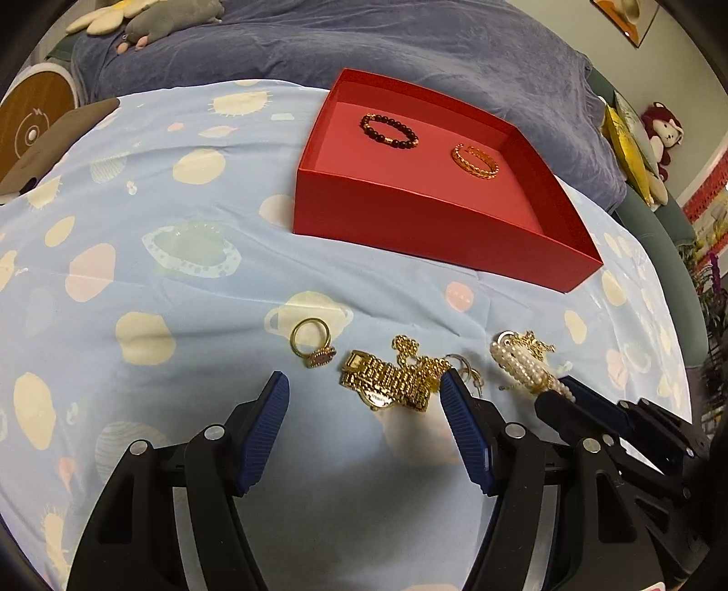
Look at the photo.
[request] Estimate how far from the lens the spot at pixel [224, 190] is. I need it in centimeters. No need to be exact.
[reply] ~17 cm
[request] Can you tell how far the spot at pixel [326, 214] is from the camera, in centimeters? No need to be exact.
[reply] ~15 cm
[request] Which is nearest the camera out of the spot at pixel [190, 172] and the spot at pixel [564, 381]?
[reply] the spot at pixel [564, 381]
[request] In terms of distance to the camera, which is greater: the spot at pixel [262, 139] or the spot at pixel [447, 108]?
[reply] the spot at pixel [447, 108]
[request] Give me the depth of the spot at pixel [487, 145]. I need it in centimeters. No need to be exact.
[reply] ~32 cm
[request] Can you measure the spot at pixel [447, 108] to the spot at pixel [564, 381], in centimeters? No need to be exact.
[reply] ~32 cm
